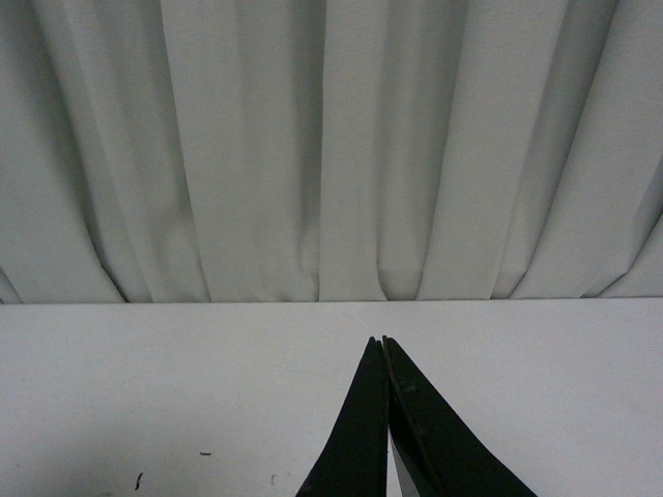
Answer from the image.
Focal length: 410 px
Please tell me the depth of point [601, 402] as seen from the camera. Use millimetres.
414 millimetres
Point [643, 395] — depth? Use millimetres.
421 millimetres
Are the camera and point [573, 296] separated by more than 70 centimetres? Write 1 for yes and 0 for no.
0
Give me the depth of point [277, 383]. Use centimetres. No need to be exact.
44 centimetres
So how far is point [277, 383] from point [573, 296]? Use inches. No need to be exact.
16 inches
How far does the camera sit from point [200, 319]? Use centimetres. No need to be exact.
53 centimetres
